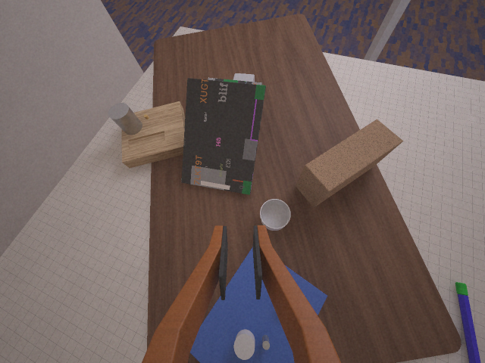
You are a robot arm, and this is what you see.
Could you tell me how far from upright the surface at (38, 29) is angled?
Approx. 0 degrees.

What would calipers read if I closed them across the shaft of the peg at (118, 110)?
Approx. 3 centimeters.

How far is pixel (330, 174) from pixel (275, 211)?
Approx. 10 centimeters.

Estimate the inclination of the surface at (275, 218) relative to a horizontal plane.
Approx. 0 degrees.

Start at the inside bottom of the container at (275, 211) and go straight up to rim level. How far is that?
Approx. 2 centimeters.

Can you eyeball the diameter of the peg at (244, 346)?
Approx. 2 centimeters.

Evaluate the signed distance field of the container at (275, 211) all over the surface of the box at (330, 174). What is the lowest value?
Approx. 4 centimeters.

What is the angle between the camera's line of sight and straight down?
Approx. 23 degrees.

